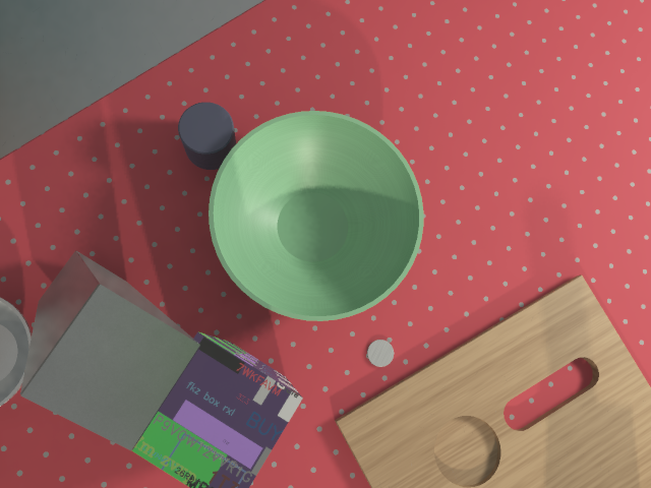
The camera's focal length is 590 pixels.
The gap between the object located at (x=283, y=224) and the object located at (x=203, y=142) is 1.0 cm.
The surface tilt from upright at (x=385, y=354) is 90°.
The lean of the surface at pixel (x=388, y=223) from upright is 46°.
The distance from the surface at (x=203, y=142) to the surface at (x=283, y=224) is 8.4 cm.
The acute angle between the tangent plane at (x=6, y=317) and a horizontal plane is 45°.
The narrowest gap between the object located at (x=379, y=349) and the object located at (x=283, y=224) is 4.4 cm.
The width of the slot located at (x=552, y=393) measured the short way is 2.4 cm.
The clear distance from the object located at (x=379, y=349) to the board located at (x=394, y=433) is 1.5 cm.
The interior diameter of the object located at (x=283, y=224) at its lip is 14.1 cm.
